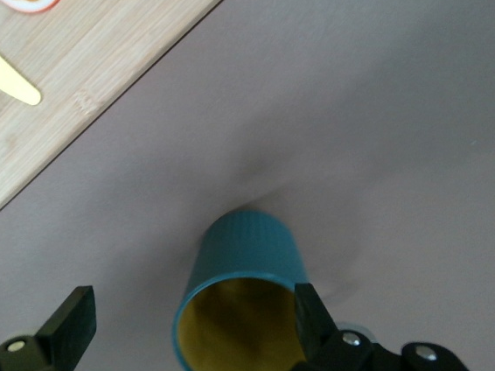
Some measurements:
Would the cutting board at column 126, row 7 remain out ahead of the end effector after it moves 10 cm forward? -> no
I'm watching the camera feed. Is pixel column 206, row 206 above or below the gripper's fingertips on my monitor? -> above
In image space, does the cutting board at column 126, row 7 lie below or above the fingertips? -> above
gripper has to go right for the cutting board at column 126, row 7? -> no
